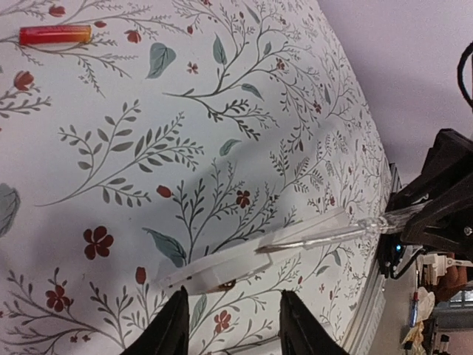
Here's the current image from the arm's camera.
alignment move for the orange battery at x=40, y=35 (cm)?
10.4 centimetres left / 11.4 centimetres up
Is the gripper going to be short of the orange battery at x=40, y=35 even after moving 3.7 centimetres in the direction it points? (Y/N)
Y
